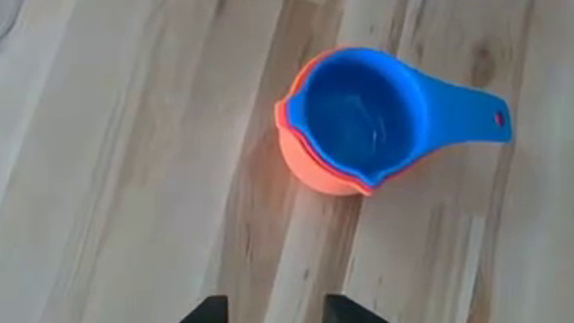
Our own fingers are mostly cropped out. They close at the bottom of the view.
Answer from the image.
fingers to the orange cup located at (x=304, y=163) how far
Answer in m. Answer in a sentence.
The orange cup located at (x=304, y=163) is located 0.218m from the end effector's fingertips.
